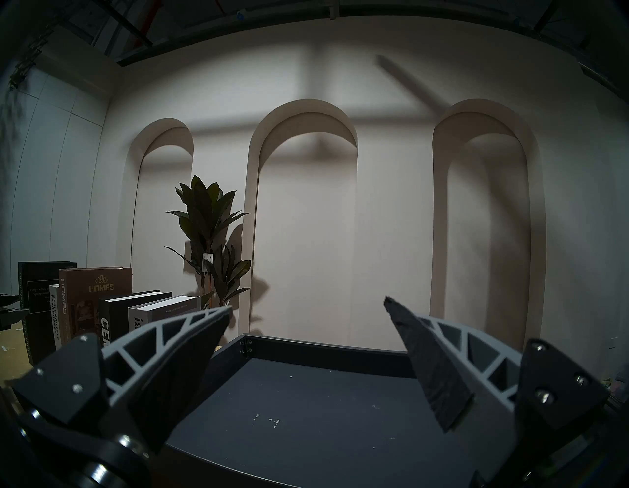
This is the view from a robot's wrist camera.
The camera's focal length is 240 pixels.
Please tell me the depth of pixel (x=78, y=272) as seen from the camera. Answer in meters.

around 0.42 m

Please tell me the depth of pixel (x=435, y=270) as seen from the camera. Answer in meters.

around 1.63 m

Please tell me the depth of pixel (x=219, y=24) as seen from the camera. Answer in meters.

around 1.79 m

Please tell me the depth of pixel (x=373, y=251) as seen from the camera. Answer in meters.

around 1.53 m

Please tell me the depth of pixel (x=124, y=71) as seen from the camera. Answer in meters.

around 2.05 m

Please tell me the depth of pixel (x=421, y=449) as seen from the camera. Answer in meters.

around 0.27 m

Give me the depth of pixel (x=322, y=74). Answer in meters.

around 1.65 m

I'd like to know the distance between pixel (x=124, y=71) and pixel (x=373, y=251). Answer in meters.

around 3.14 m

